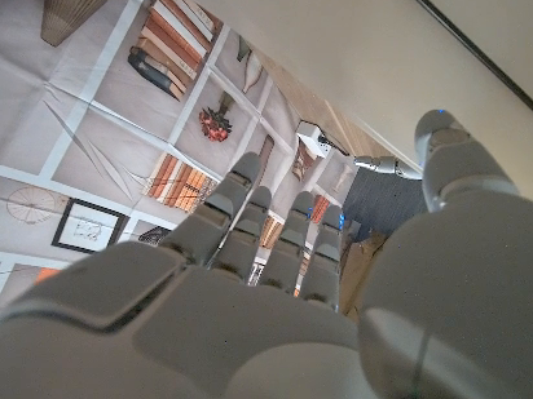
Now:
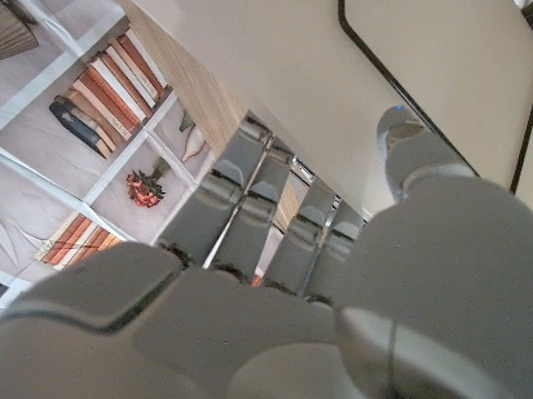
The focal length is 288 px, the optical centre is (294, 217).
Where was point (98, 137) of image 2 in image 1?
[170, 81]
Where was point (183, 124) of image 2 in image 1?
[240, 53]
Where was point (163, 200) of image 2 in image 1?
[231, 133]
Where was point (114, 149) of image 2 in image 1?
[184, 90]
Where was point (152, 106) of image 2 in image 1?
[210, 40]
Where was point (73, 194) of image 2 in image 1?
[159, 137]
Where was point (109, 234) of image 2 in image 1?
[192, 169]
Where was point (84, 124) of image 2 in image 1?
[157, 70]
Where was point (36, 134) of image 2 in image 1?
[123, 87]
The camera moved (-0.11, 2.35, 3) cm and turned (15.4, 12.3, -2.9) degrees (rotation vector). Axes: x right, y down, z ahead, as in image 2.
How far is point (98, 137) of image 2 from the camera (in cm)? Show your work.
Same point in image 1: (170, 81)
Lens distortion: small, but non-square pixels can throw off triangulation
Depth ≈ 55.5 cm
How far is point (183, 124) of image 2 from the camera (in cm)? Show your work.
Same point in image 1: (240, 53)
Lens distortion: small, but non-square pixels can throw off triangulation
Depth ≈ 69.7 cm
